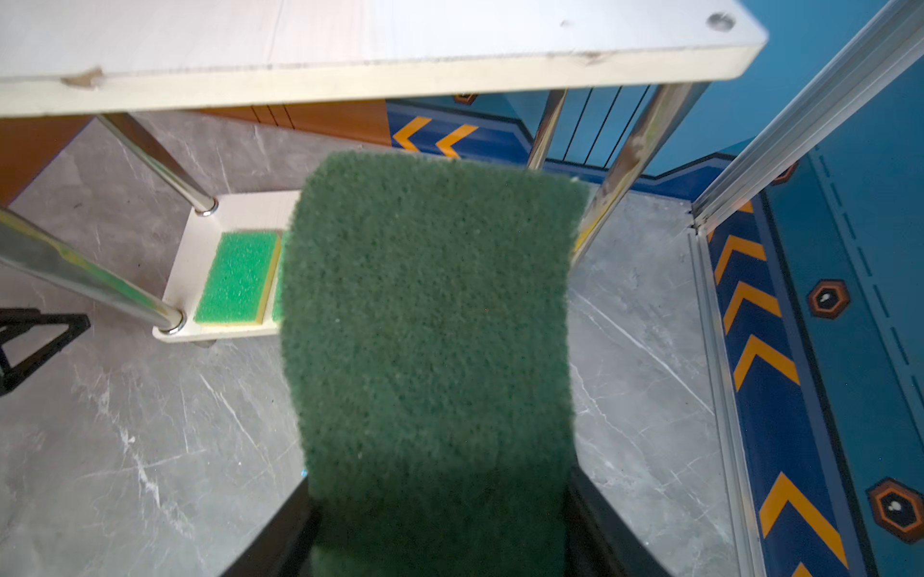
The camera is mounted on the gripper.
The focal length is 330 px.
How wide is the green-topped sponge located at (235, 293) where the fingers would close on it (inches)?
3.1 inches.
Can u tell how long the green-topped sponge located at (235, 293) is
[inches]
4.6 inches.
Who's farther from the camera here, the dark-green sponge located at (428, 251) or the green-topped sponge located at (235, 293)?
The green-topped sponge.
